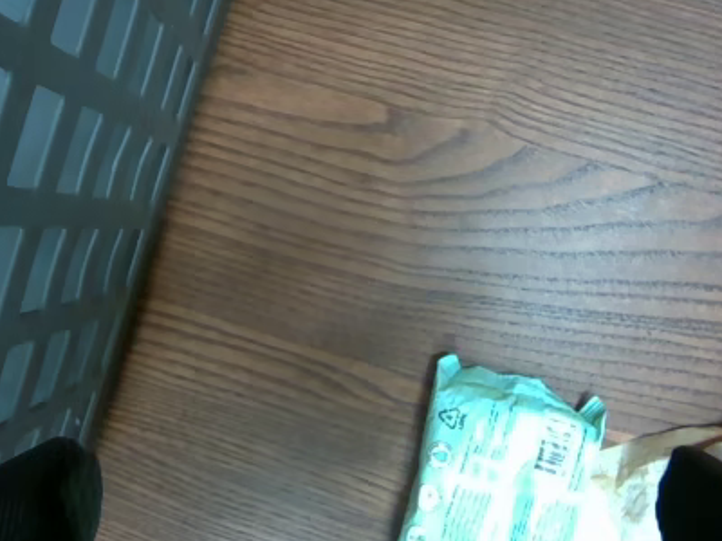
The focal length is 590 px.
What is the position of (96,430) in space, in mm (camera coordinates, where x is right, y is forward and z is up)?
(-130, 290, -79)

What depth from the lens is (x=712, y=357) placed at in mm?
271

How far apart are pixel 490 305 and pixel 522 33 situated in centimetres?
13.0

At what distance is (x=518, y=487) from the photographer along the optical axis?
0.257 metres

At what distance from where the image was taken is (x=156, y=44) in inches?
8.47

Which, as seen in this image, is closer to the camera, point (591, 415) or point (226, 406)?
point (591, 415)

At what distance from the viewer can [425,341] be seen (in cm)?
28.2

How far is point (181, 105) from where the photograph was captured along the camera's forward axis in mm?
260

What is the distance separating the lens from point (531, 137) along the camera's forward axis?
27.5 centimetres

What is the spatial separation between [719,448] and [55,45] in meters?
0.296

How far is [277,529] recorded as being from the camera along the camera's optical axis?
0.956 ft

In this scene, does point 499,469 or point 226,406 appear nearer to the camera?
point 499,469

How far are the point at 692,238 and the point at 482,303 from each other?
0.102m

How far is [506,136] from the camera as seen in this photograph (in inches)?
10.86

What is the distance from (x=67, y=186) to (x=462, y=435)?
185mm

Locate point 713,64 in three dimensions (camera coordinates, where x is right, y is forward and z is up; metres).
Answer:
(0.164, 0.267, 0.096)
